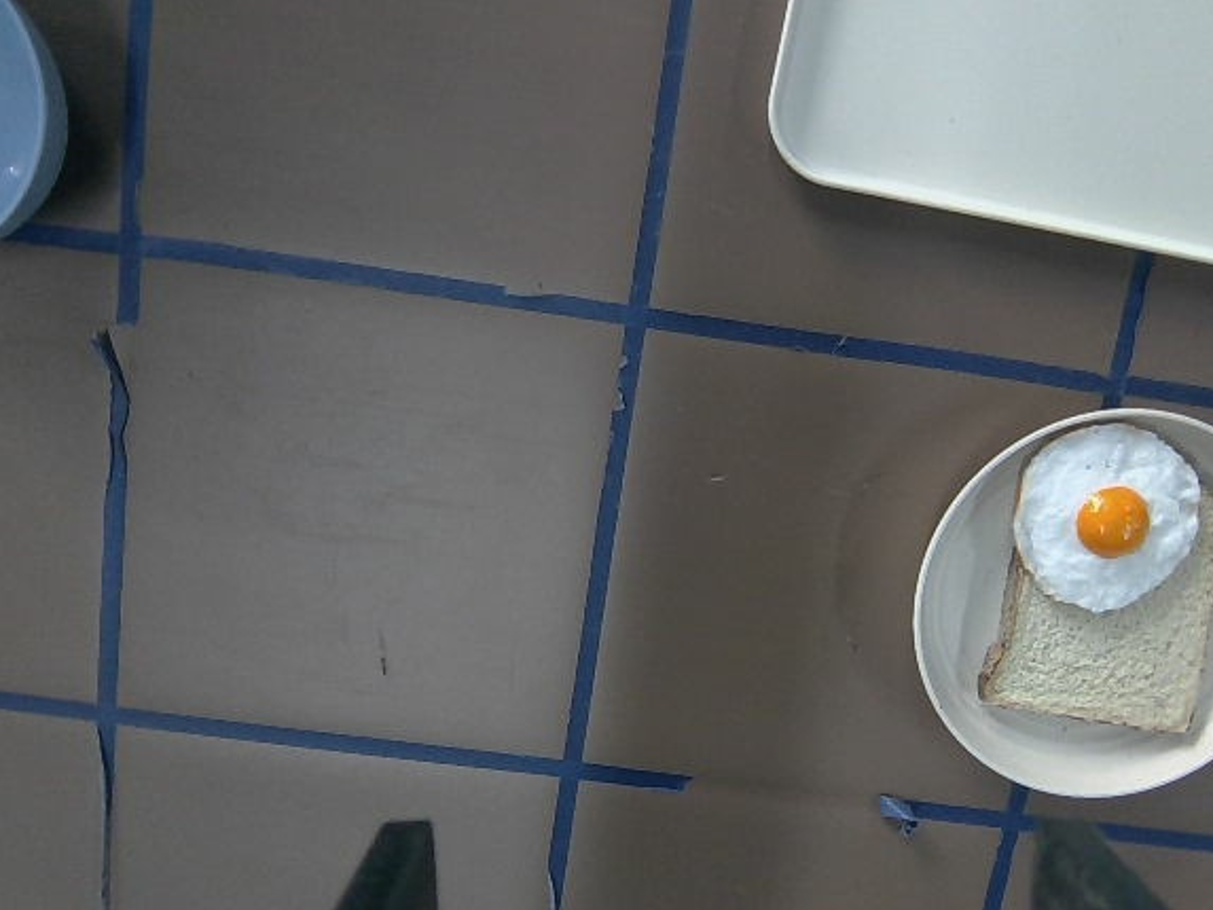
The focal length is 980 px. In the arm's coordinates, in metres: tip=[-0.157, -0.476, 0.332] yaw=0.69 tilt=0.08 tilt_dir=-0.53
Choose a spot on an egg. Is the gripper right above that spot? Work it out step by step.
Egg: pixel (1106, 511)
Where the gripper would land: (654, 484)
Gap right in the image ≈ 0.213 m
Gap up in the image ≈ -0.010 m
Image right, in the arm's axes = (cos(yaw), sin(yaw)) = (cos(0.69), sin(0.69)) = (0.771, 0.637)
Image up, in the arm's axes = (-sin(yaw), cos(yaw)) = (-0.637, 0.771)
Move = gap right · image right + gap up · image up = 0.213 · (0.771, 0.637) + (-0.010) · (-0.637, 0.771) = (0.171, 0.128) m
New position = tip + move = (-0.157, -0.476) + (0.171, 0.128) = (0.014, -0.348) m
Distance to move = √(0.171² + 0.128²) = 0.214 m
Lined up (within 0.02 m)? 0.214 ≥ 0.02, so no
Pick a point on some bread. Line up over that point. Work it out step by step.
Bread: pixel (1125, 667)
Where the gripper would land: (654, 484)
Gap right in the image ≈ 0.237 m
Gap up in the image ≈ -0.095 m
Image right, in the arm's axes = (cos(yaw), sin(yaw)) = (cos(0.69), sin(0.69)) = (0.771, 0.637)
Image up, in the arm's axes = (-sin(yaw), cos(yaw)) = (-0.637, 0.771)
Move = gap right · image right + gap up · image up = 0.237 · (0.771, 0.637) + (-0.095) · (-0.637, 0.771) = (0.243, 0.078) m
New position = tip + move = (-0.157, -0.476) + (0.243, 0.078) = (0.086, -0.398) m
Distance to move = √(0.243² + 0.078²) = 0.255 m
Already lined up (within 0.02 m)? 0.255 ≥ 0.02, so no
